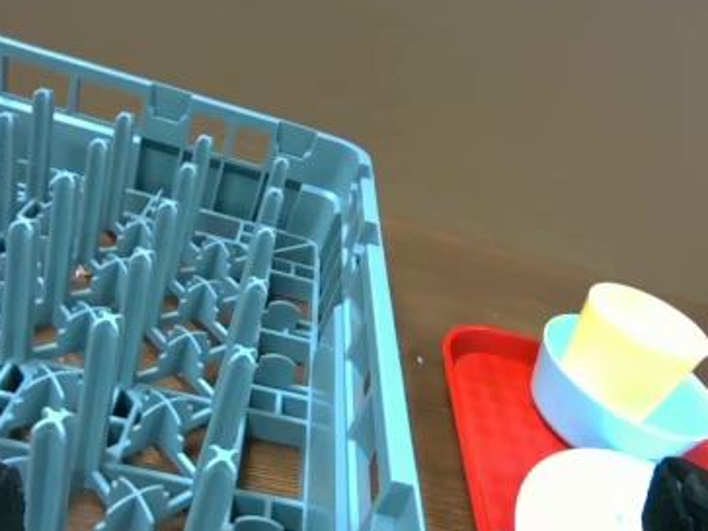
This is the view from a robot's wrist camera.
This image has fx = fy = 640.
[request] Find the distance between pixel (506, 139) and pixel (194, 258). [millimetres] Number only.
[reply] 328
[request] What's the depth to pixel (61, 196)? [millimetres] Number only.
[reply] 317
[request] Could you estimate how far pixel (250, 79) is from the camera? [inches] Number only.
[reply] 22.4
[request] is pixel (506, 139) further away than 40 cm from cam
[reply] Yes.
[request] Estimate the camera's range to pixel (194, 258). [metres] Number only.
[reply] 0.425
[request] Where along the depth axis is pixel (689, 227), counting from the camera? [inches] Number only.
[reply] 25.7
